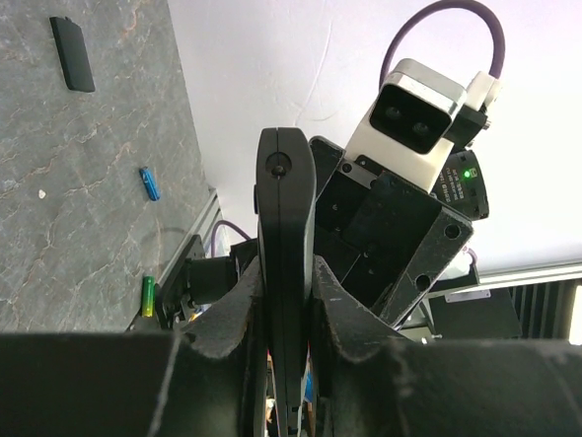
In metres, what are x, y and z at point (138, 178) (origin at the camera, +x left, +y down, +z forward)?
(0.173, -0.046, 0.439)

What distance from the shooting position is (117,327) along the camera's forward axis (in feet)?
1.159

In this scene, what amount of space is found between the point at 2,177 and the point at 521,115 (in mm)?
839

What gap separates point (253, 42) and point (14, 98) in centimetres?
51.1

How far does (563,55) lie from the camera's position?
0.714m

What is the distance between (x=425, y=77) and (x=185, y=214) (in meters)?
0.457

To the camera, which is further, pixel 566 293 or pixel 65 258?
pixel 566 293

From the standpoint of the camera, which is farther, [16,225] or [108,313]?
[108,313]

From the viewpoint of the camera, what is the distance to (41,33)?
0.295 m

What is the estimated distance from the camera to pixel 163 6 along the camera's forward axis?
61.5 cm

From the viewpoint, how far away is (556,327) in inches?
117.71

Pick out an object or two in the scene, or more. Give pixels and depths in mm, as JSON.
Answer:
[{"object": "green battery", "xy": [147, 297], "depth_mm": 407}, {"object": "loose blue battery", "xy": [149, 183], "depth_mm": 454}]

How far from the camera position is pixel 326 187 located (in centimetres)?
22.8

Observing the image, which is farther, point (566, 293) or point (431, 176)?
point (566, 293)

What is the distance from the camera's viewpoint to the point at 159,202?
0.491 m

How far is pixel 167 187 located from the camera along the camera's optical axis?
52.7 cm

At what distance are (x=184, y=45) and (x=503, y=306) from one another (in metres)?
0.971

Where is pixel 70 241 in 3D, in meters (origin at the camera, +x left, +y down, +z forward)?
(0.170, 0.017, 0.299)
